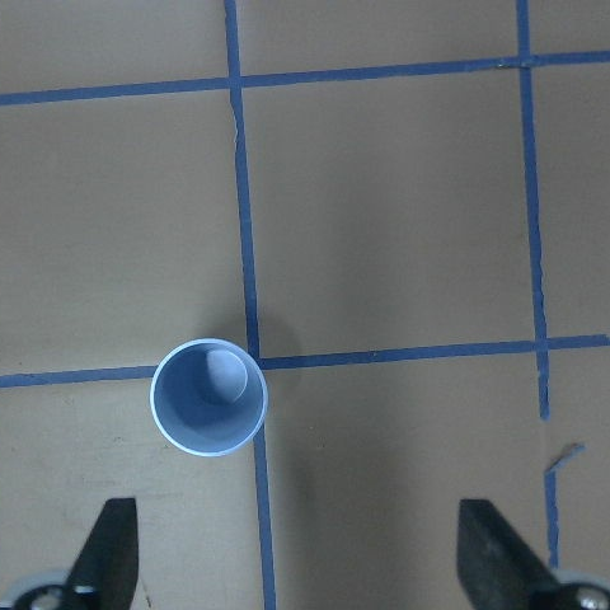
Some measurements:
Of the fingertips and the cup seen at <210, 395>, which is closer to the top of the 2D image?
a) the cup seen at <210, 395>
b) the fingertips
a)
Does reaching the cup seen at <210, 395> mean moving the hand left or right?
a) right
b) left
b)
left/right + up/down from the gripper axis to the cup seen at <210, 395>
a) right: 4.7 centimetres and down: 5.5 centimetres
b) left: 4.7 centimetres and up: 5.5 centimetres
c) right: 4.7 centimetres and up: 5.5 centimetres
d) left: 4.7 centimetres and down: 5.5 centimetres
d)
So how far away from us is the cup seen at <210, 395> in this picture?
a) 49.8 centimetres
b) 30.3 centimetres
a)
